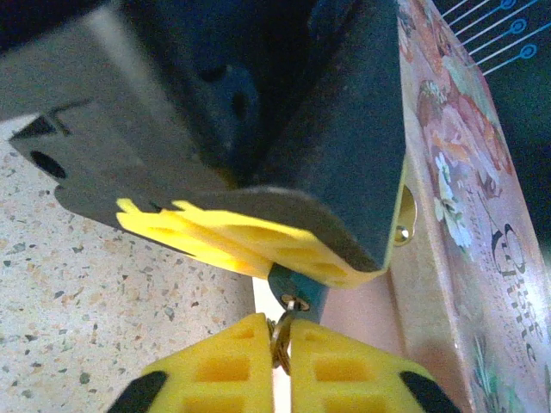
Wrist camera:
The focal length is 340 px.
* **the small metal key at (281, 340) observed depth:** 8.2 cm.
* **the spot at (508, 194) observed depth:** 19.5 cm.
* **the dark bluish padlock at (297, 288) observed depth:** 8.4 cm.
* **the spot at (435, 266) observed depth:** 9.9 cm.
* **the spot at (250, 358) observed depth:** 7.0 cm.
* **the spot at (492, 111) observed depth:** 22.8 cm.
* **camera-to-spot at (521, 82) distance:** 44.9 cm.
* **the spot at (529, 136) depth value:** 45.0 cm.
